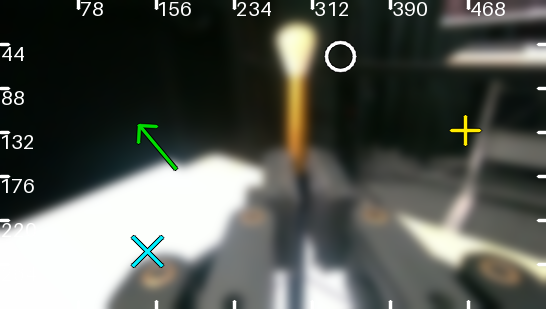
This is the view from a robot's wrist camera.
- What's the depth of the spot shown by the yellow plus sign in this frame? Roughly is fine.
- Close to 1764mm.
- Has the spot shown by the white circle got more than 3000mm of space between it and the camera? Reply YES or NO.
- NO.
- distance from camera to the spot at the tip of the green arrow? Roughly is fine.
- Close to 1192mm.
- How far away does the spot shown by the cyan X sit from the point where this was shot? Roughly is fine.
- The camera is 305mm from the spot shown by the cyan X.
